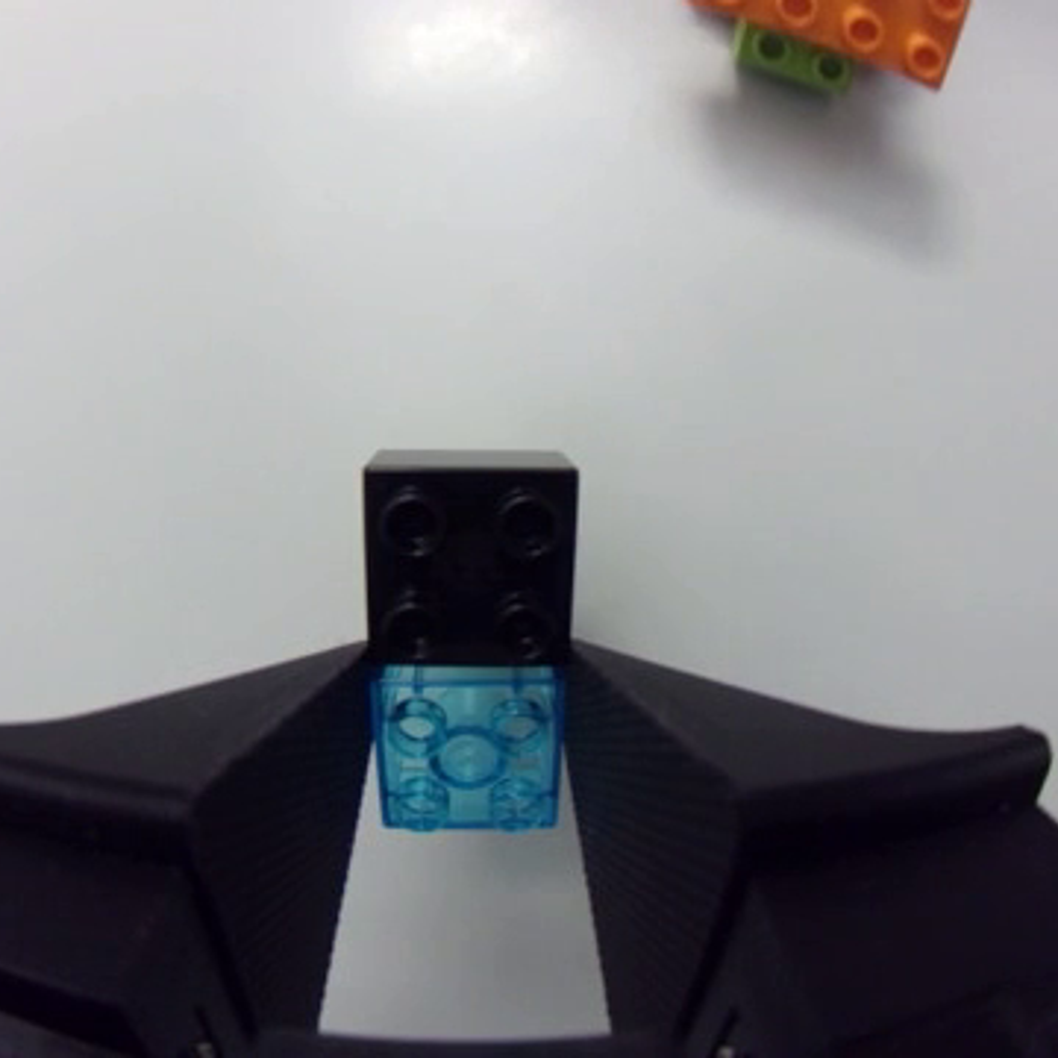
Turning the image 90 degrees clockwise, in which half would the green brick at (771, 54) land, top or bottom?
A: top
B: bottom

B

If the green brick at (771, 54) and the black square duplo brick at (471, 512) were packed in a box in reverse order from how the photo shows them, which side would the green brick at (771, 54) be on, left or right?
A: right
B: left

B

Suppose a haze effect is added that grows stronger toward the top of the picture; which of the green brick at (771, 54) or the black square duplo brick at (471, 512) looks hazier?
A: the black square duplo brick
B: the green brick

B

